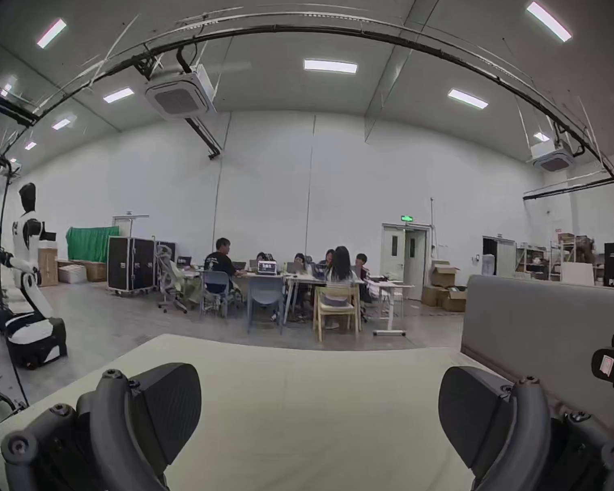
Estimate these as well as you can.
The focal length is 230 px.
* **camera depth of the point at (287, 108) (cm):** 613
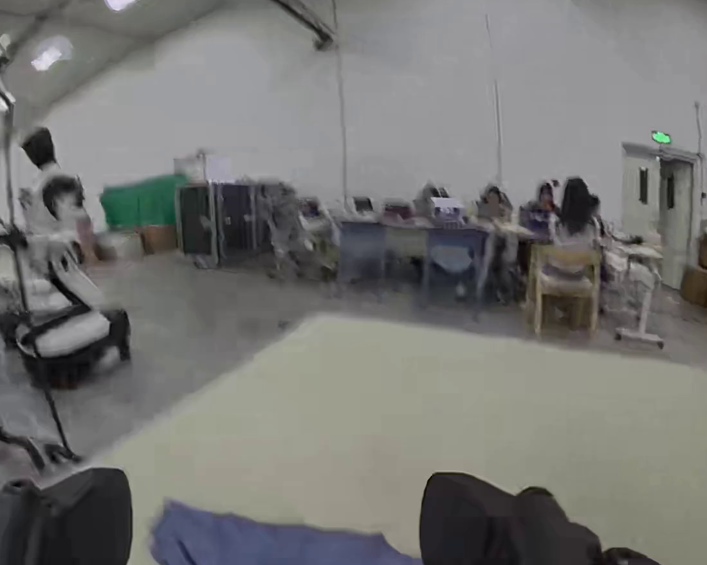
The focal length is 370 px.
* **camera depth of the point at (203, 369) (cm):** 209
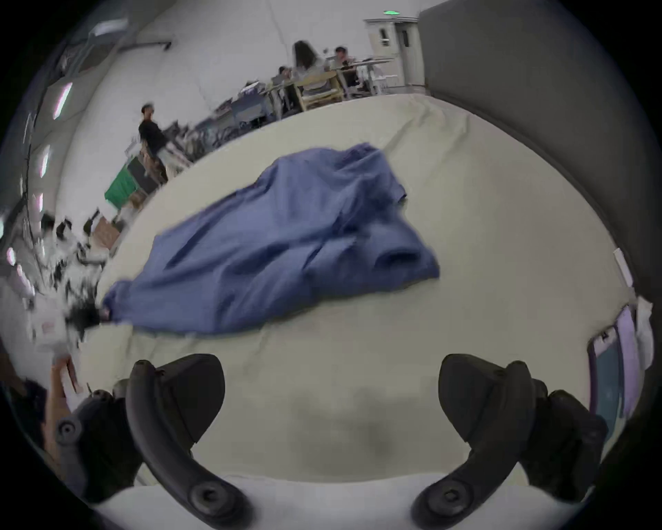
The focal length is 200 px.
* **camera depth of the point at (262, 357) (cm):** 19
